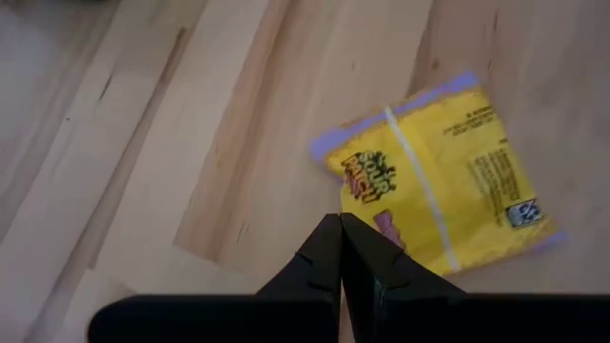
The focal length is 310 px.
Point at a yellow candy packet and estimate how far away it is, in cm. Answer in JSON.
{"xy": [437, 189], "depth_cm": 12.8}
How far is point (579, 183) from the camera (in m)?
0.13
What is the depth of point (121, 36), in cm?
20.6
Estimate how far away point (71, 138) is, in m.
0.20
